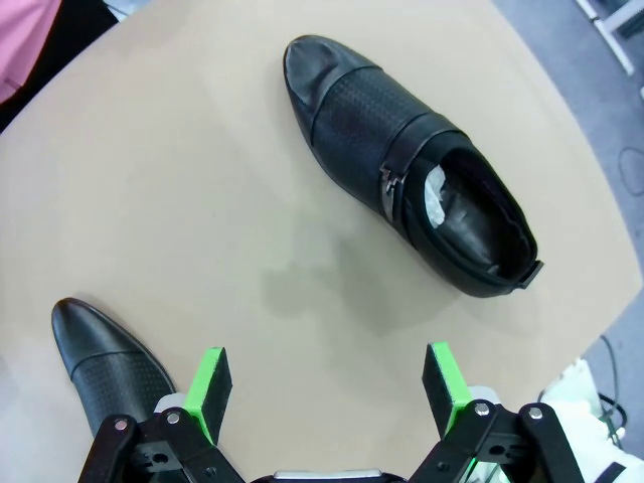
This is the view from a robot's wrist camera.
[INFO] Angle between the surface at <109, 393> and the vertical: 75 deg
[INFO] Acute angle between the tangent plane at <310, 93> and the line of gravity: 60 deg
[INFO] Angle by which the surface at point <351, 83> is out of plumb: 66 deg
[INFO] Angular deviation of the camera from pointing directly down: 1 deg
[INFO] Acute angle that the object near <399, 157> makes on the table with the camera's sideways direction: 50 deg
